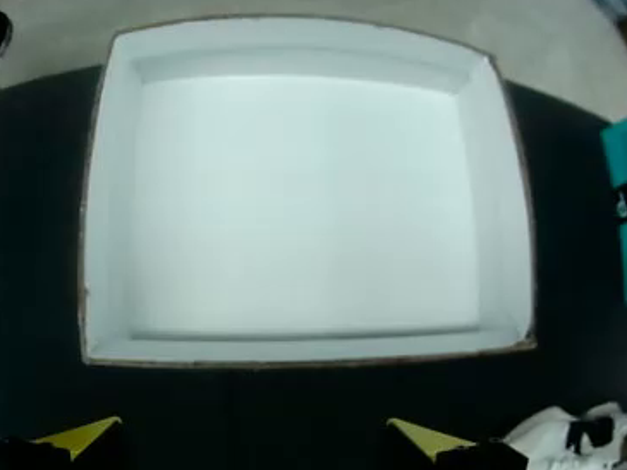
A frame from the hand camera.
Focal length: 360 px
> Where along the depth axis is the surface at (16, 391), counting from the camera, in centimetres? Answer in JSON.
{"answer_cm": 27.9}
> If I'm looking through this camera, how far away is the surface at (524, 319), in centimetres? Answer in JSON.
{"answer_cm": 28.4}
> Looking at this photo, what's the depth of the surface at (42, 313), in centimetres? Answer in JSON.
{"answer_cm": 30.1}
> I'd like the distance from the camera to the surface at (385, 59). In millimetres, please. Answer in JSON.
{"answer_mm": 351}
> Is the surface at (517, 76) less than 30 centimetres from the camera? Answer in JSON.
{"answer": false}
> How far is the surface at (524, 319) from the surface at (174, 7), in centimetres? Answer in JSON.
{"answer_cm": 83.3}
